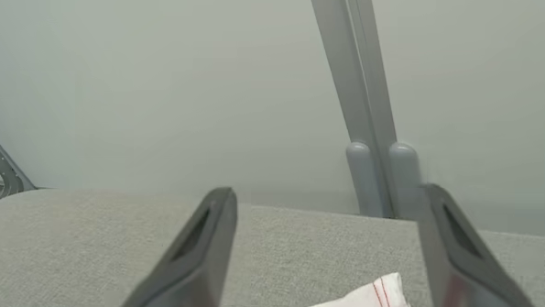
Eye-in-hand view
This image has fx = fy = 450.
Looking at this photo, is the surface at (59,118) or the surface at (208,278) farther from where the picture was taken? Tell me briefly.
The surface at (59,118) lies farther out.
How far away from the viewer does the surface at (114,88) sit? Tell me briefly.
837 millimeters or so.
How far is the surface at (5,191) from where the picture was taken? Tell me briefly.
Estimated at 1288 millimeters.
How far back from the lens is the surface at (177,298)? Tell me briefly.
Approximately 81 millimeters.
